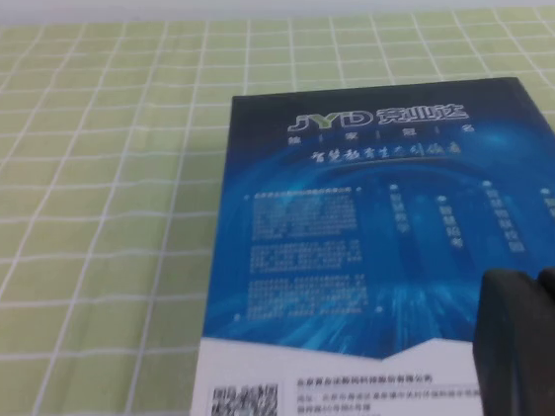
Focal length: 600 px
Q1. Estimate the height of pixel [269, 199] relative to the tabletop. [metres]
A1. 0.059

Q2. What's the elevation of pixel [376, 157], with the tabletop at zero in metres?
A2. 0.062

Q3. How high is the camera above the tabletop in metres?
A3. 0.276

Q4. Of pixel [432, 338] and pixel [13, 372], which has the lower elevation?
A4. pixel [13, 372]

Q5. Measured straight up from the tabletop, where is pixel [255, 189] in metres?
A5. 0.058

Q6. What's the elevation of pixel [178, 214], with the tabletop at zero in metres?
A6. 0.000

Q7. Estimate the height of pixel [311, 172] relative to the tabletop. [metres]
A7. 0.060

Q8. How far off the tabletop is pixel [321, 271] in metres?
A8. 0.060

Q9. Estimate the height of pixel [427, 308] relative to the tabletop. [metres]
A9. 0.061

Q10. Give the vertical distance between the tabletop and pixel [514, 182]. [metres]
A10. 0.064

